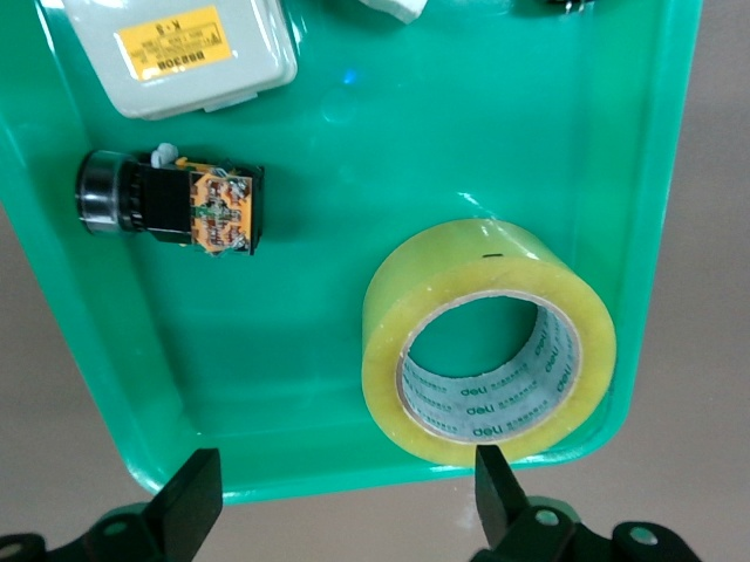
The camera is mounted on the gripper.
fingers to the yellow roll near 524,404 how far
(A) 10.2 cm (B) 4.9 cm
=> A
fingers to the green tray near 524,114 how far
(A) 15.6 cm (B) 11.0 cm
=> A
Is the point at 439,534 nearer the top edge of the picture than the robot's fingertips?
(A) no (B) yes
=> A
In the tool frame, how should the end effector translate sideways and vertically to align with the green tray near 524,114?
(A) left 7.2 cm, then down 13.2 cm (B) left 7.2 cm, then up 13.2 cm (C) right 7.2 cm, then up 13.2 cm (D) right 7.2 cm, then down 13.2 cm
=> C
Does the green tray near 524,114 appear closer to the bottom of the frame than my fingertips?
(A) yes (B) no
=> B
